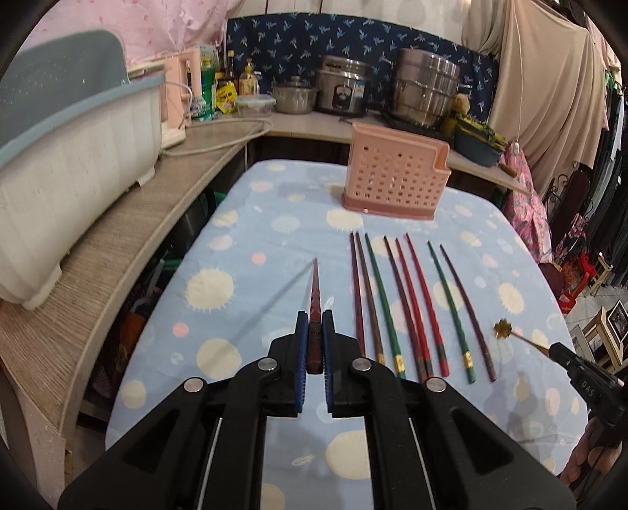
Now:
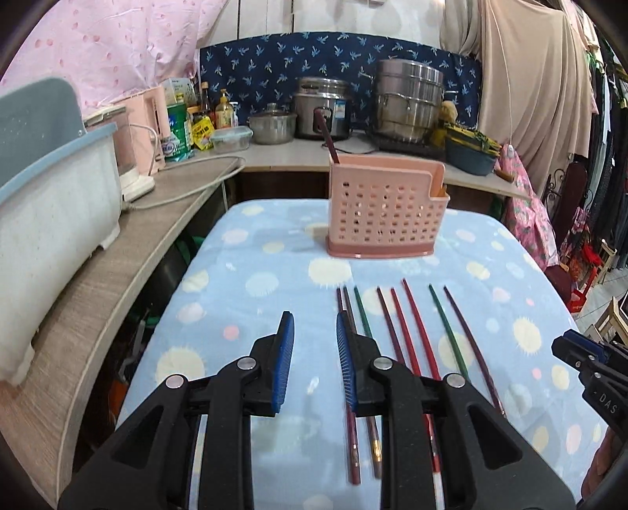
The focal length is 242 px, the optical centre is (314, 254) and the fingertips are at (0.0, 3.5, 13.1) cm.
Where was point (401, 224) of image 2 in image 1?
[408, 188]
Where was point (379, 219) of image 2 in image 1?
[390, 181]
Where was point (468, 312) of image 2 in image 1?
[460, 268]
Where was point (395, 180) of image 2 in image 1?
[406, 150]
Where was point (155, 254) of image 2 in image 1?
[193, 190]
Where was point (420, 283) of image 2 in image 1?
[420, 239]
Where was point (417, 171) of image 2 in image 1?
[425, 146]
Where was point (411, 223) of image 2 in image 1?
[417, 189]
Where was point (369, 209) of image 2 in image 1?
[382, 172]
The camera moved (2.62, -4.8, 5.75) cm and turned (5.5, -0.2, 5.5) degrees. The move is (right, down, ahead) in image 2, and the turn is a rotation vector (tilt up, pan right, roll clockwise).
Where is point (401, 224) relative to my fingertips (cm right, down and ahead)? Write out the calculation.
In image 1: (408, 188)
Lens distortion: too large to triangulate
Estimated depth ≈ 33.8 cm
Right of the camera ≈ 12.8 cm
Down from the camera ≈ -4.4 cm
Offset = (right, down, depth) - fingertips = (12.8, -4.4, 33.8) - (0.0, 3.5, 13.1) = (12.8, -7.9, 20.7) cm
Between the fingers? no
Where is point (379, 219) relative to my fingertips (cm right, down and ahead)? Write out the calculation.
In image 1: (390, 181)
Lens distortion: too large to triangulate
Estimated depth ≈ 33.3 cm
Right of the camera ≈ 9.2 cm
Down from the camera ≈ -4.9 cm
Offset = (right, down, depth) - fingertips = (9.2, -4.9, 33.3) - (0.0, 3.5, 13.1) = (9.2, -8.4, 20.2) cm
Between the fingers? no
